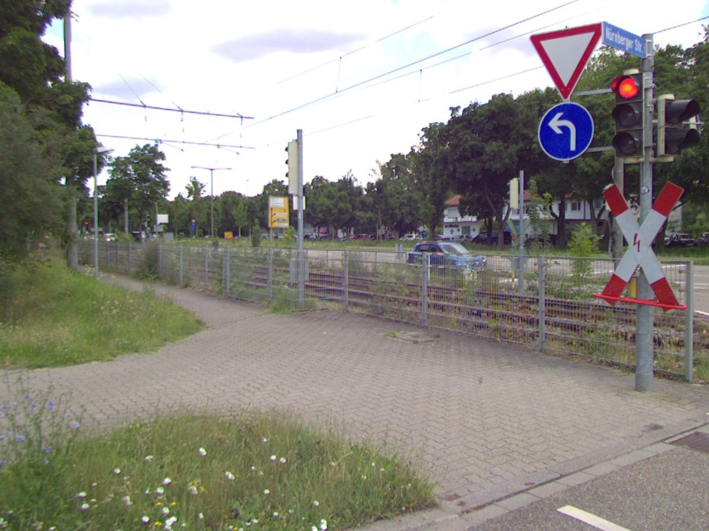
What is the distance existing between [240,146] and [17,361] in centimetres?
2473

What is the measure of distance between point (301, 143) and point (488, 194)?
4477 cm

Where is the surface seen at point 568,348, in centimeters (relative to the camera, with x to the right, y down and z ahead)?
(293, 109, 857)

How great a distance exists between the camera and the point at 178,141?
95.8 feet

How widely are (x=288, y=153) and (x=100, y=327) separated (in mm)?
5766

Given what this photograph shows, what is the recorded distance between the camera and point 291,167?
42.7ft

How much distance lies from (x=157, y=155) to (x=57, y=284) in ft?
226

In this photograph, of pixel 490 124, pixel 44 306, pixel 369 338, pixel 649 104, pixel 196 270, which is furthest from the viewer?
pixel 490 124

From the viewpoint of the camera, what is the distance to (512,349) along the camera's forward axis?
28.1 feet

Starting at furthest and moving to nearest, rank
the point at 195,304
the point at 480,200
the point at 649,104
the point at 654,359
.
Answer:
1. the point at 480,200
2. the point at 649,104
3. the point at 195,304
4. the point at 654,359

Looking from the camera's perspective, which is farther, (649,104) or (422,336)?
(649,104)

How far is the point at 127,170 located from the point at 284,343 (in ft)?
234

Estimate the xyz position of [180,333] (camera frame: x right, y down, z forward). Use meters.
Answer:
(-2.66, 0.99, 9.42)

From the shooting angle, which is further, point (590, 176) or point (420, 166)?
point (420, 166)

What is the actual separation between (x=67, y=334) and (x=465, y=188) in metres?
49.5

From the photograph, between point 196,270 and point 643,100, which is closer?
point 196,270

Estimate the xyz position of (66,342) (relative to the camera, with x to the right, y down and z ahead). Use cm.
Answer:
(-371, 96, 793)

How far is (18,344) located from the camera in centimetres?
742

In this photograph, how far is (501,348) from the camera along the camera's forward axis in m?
8.53

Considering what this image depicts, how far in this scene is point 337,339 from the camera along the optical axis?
30.1 ft

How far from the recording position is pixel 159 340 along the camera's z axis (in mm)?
8843

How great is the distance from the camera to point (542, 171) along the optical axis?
173 ft

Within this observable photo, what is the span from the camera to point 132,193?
72473mm
